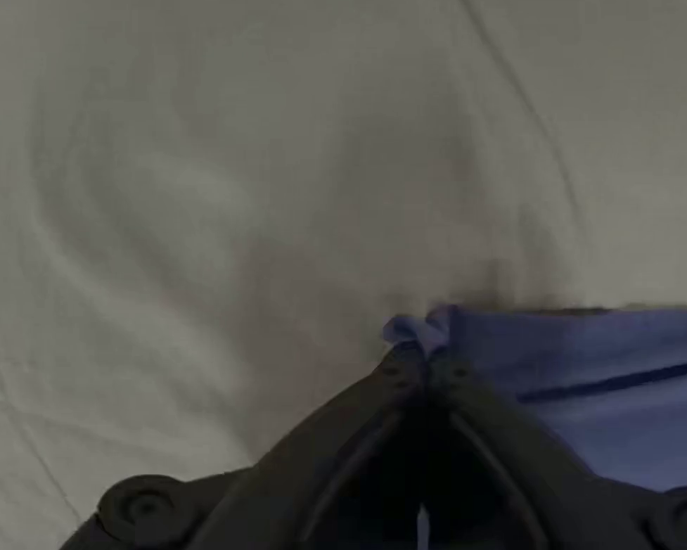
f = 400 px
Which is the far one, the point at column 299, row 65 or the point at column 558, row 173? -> point at column 299, row 65
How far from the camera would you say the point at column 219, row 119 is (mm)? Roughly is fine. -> 155
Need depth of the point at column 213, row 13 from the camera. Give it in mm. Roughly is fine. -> 175
